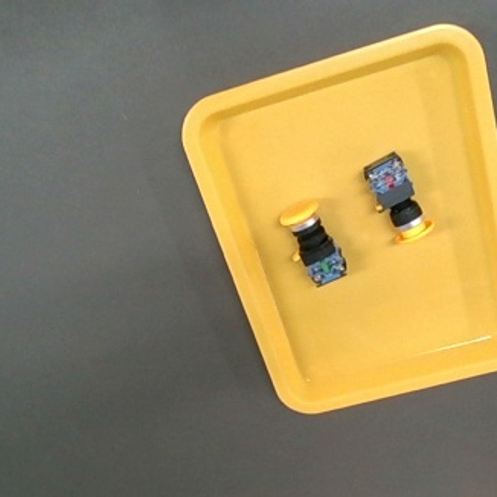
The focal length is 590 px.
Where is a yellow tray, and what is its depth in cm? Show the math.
Position in the image: (427, 311)
Endpoints: (321, 62), (423, 386)
Size in the image = √((423 - 321)² + (386 - 62)²) = 340 px
True size ≈ 33.2 cm
Distance = focal length × true size / size in the image = 590 × 33.2 / 340 = 57.6 cm
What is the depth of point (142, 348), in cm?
64.0
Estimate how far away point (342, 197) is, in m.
0.563
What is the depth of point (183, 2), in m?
0.499
